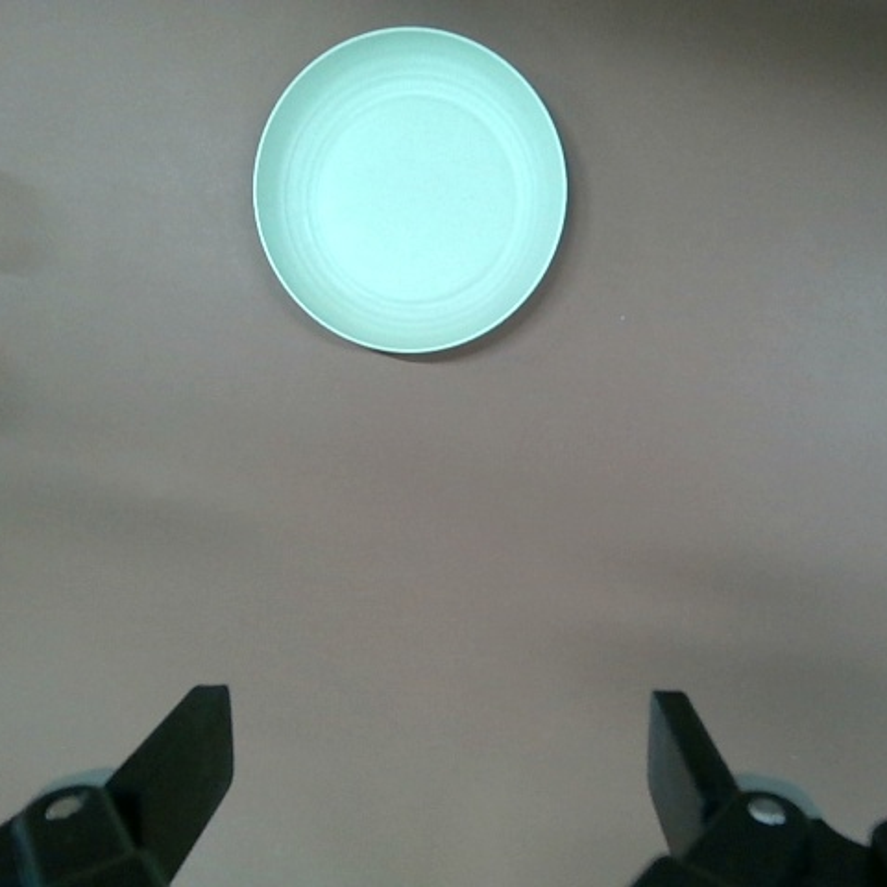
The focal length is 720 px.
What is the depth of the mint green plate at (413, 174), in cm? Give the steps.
Physical size ≈ 22.9 cm
Opposite edges: (254, 190), (566, 190)
Size in pixels = 566 − 254 = 312 px
Distance = focal length × physical size / size in pixels = 720 × 22.9 / 312 = 52.8 cm
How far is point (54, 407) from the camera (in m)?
0.57
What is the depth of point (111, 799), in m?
0.11
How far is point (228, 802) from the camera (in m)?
0.61
